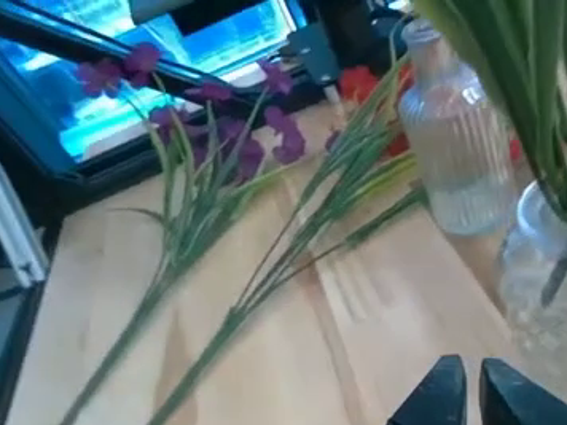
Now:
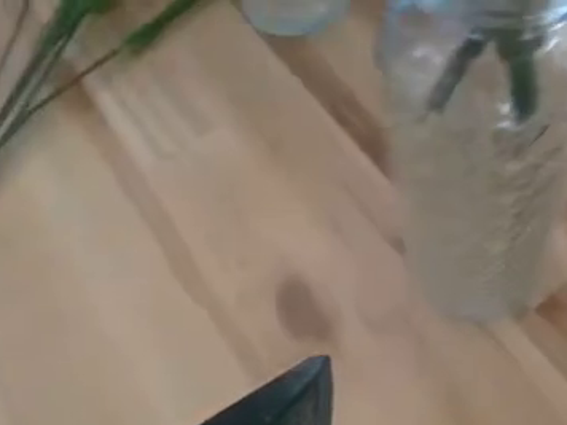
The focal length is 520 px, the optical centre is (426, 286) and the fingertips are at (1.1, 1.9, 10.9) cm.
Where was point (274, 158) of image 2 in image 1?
[439, 326]
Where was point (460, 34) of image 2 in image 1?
[556, 257]
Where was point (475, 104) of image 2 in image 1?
out of view
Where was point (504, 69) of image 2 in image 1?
out of view
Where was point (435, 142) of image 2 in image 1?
[549, 329]
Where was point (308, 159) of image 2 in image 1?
[463, 331]
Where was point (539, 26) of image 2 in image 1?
out of view
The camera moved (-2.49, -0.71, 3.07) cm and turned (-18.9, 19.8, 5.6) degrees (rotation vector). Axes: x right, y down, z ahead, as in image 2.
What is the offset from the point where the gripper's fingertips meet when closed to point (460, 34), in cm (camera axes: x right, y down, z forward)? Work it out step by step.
Same point in image 1: (556, 257)
Lens distortion: small
Corrected for the turn = (556, 257) rotated by (18.9, -19.8, -5.6) degrees = (363, 72)
Disparity in x = 363 - 460 = -97 px
Pixels from centre = 363 - 426 = -63 px
Depth = (focal length * move right - pixels from centre * move ahead) / disparity = (520 * (-2.49) - (-63) * 3.07) / (-97) = (-1294.8 - (-193.41)) / (-97) = -1101.39 / (-97) = 11.4 cm
Right of the camera = (x - centre x) * depth / focal length = (460 - 426) * 11.4 / 520 = 0.7 cm
Down from the camera = (y - centre y) * depth / focal length = (34 - 286) * 11.4 / 520 = -5.5 cm
From the fingertips = (right, down, depth) - fingertips = (0.7, -5.5, 11.4) - (1.1, 1.9, 10.9) = (-0.4, -7.4, 0.5) cm
Between the fingers? no
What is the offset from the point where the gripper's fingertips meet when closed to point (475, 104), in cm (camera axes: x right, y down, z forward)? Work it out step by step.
Same point in image 1: out of view, so can't triangulate
Depth by eye: about 11.7 cm
Right of the camera = (x - centre x) * depth / focal length = (475 - 426) * 11.7 / 520 = 1.1 cm
Down from the camera = (y - centre y) * depth / focal length = (104 - 286) * 11.7 / 520 = -4.1 cm
From the fingertips = (right, down, depth) - fingertips = (1.1, -4.1, 11.7) - (1.1, 1.9, 10.9) = (0.0, -6.0, 0.8) cm
Between the fingers? no
